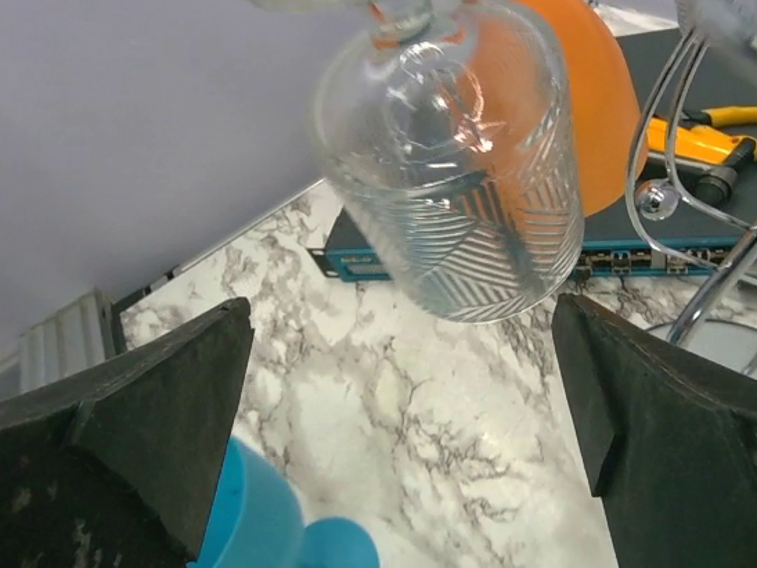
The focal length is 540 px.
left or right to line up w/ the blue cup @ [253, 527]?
left
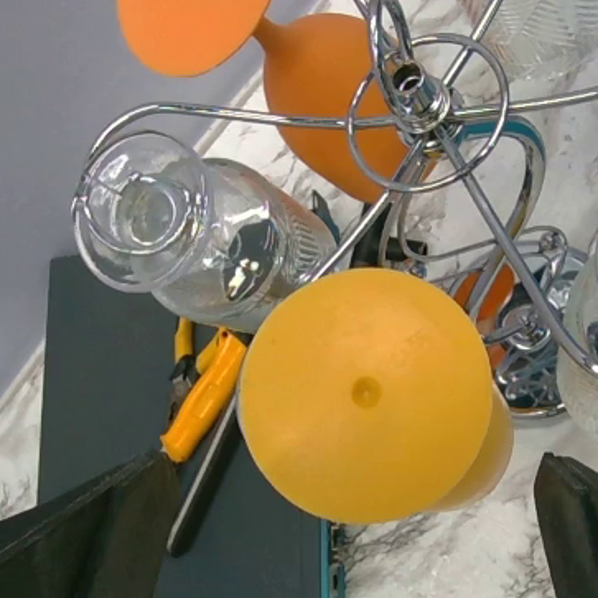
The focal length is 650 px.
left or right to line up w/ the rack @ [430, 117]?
right
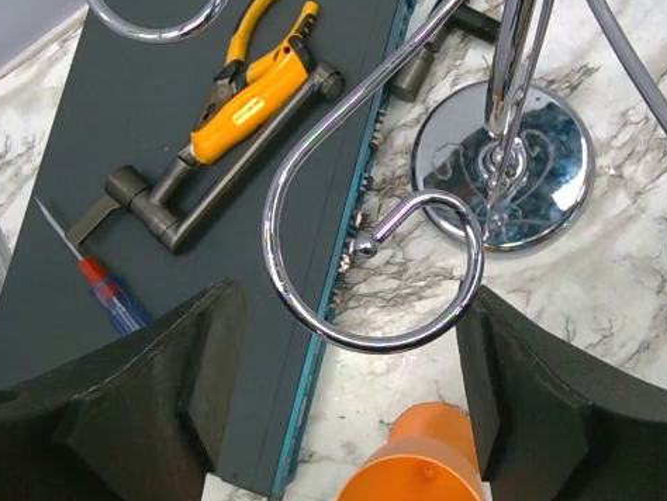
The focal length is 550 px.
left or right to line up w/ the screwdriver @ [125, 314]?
left
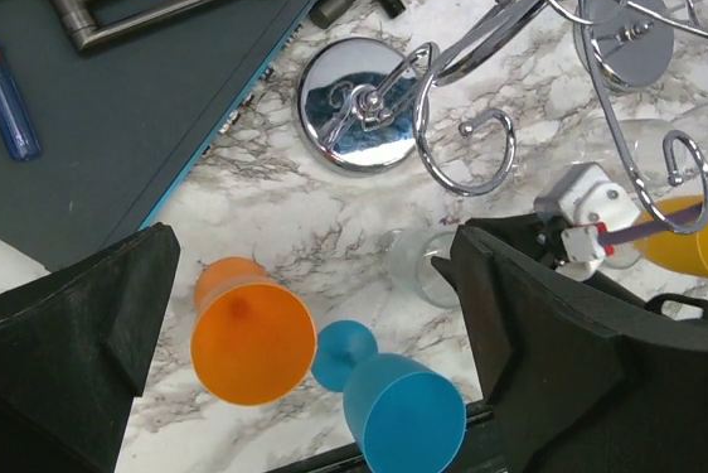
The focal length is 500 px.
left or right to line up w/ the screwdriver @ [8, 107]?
left
